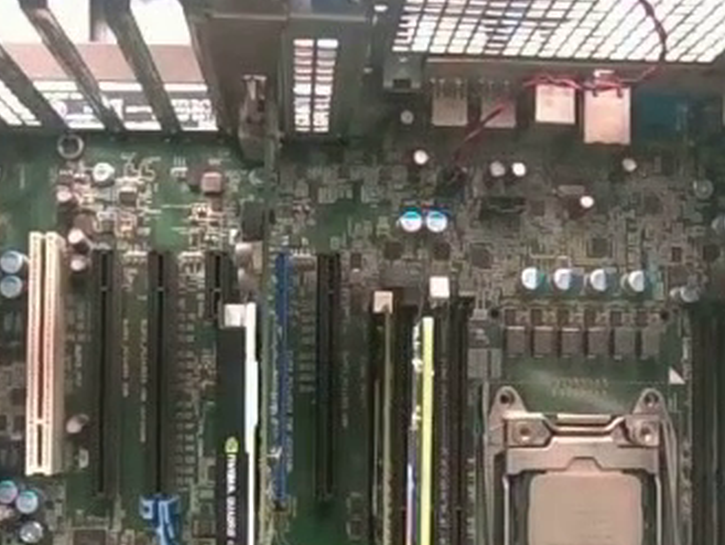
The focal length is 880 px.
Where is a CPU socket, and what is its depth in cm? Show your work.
Position in the image: (580, 537)
Endpoints: (481, 524), (677, 524)
Apparent size = 677 - 481 = 196 px
Actual size ≈ 7.5 cm
Depth = focal length · actual size / apparent size = 880 · 7.5 / 196 = 33.7 cm
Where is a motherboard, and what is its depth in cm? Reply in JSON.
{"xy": [391, 488], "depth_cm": 32.1}
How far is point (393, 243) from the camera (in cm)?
33.1
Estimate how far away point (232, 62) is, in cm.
24.9
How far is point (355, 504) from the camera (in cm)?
32.7
